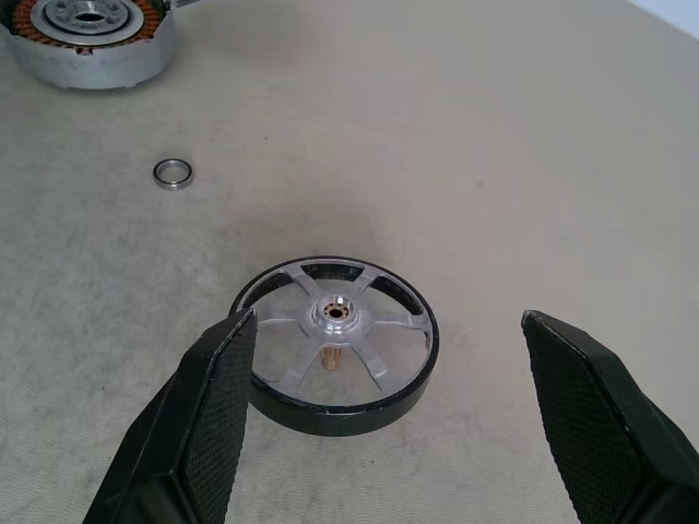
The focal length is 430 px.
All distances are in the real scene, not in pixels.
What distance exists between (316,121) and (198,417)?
23.3cm

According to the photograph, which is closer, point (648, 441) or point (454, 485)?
point (648, 441)

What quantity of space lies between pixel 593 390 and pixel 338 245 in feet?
0.493

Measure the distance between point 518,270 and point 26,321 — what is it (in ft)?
0.739

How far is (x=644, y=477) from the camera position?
0.061 m

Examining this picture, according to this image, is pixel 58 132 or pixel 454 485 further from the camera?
pixel 58 132

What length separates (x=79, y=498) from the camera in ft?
0.430

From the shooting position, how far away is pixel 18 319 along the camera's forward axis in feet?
0.528

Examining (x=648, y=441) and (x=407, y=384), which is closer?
(x=648, y=441)

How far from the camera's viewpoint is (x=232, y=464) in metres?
0.081

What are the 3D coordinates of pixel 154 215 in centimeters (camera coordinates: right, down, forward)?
(-9.1, -2.0, 20.3)

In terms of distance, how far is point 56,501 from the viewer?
130 millimetres

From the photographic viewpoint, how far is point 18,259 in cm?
17.6

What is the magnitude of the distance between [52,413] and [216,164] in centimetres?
13.9

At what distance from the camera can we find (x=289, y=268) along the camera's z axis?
163mm

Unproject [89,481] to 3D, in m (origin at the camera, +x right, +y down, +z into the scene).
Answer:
(-0.082, 0.072, 0.134)

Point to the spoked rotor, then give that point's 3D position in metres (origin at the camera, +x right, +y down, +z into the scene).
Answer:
(333, 344), at (-0.004, 0.030, 0.147)

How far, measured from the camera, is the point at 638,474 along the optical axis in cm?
6.2
